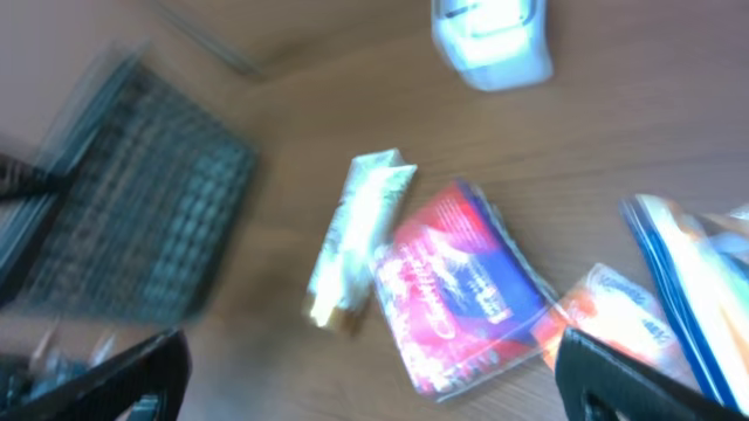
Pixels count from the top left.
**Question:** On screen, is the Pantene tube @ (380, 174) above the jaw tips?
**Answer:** yes

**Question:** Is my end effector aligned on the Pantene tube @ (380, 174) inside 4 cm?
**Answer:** no

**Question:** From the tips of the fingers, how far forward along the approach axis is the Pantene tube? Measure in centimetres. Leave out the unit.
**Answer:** 36.1

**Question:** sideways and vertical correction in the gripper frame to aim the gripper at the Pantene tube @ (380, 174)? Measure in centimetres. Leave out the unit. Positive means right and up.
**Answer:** (0.9, -8.1)

